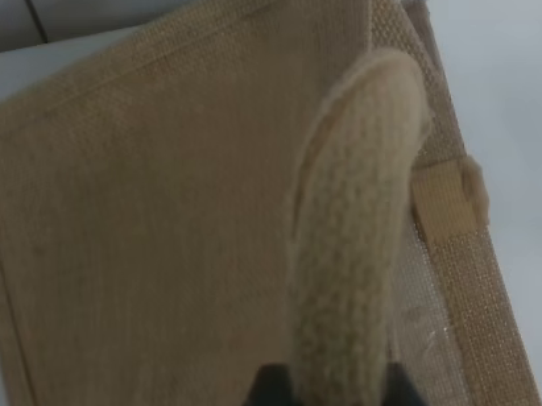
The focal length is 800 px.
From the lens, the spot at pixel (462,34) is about 0.418 m away.
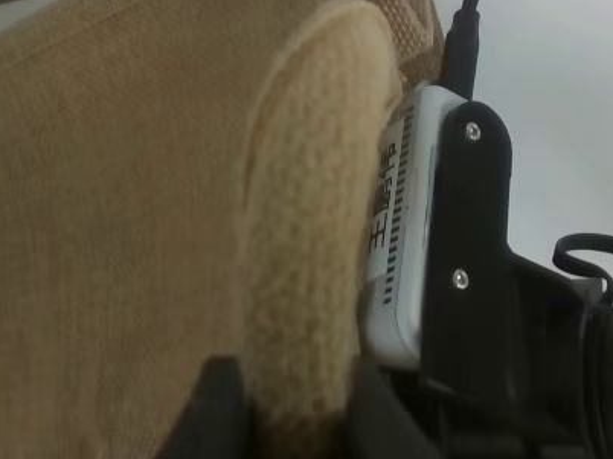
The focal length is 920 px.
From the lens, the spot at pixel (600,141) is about 0.503 m away.
